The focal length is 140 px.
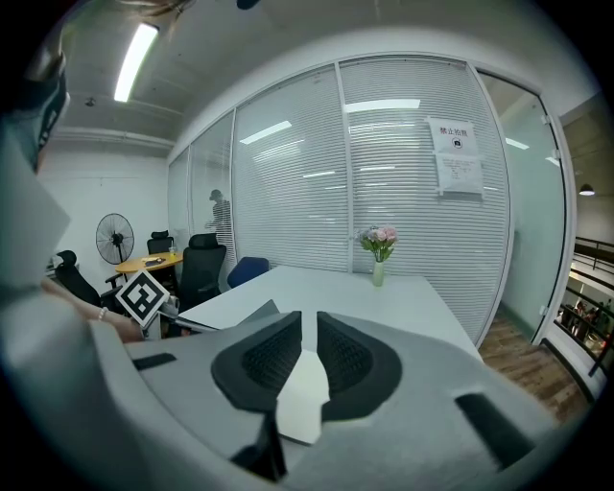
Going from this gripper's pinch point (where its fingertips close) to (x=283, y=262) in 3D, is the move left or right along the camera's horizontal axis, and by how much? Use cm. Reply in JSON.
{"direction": "left", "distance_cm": 20.2}

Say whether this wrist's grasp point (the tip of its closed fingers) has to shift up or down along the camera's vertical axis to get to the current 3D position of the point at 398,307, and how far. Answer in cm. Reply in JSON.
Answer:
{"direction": "down", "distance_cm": 19.6}

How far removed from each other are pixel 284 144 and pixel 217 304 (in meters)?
1.138

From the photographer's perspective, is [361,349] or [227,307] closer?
[361,349]

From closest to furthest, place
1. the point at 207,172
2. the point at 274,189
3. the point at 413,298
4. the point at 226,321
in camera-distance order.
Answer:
the point at 226,321 → the point at 413,298 → the point at 274,189 → the point at 207,172

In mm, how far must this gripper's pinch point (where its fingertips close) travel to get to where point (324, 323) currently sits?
22

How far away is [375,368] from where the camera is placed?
4.5 centimetres

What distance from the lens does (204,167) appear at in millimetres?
1461

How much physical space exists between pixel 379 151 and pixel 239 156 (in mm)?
1206

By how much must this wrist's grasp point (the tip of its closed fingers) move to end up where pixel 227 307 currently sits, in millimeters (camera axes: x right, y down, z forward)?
(-341, 218, 434)

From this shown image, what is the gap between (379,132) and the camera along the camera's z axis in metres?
0.712

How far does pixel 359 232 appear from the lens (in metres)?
0.721

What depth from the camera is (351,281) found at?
30.72 inches

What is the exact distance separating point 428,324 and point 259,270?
104.1 centimetres

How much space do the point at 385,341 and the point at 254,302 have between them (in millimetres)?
631

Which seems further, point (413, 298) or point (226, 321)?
point (413, 298)

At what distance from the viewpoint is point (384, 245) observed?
25.36 inches

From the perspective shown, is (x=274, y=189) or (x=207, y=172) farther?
(x=207, y=172)

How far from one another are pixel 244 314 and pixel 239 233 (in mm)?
991

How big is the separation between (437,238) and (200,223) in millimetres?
2379

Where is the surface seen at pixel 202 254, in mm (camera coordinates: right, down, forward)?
(-1118, 114, 1317)

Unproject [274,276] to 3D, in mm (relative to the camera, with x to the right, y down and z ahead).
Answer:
(-225, 213, 908)

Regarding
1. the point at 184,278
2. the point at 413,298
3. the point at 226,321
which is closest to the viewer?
the point at 226,321

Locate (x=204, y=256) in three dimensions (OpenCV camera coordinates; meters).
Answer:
(-1.092, 0.133, 1.317)

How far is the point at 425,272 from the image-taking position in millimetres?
728

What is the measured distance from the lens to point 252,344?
0.062 metres

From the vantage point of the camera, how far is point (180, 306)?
1076 mm
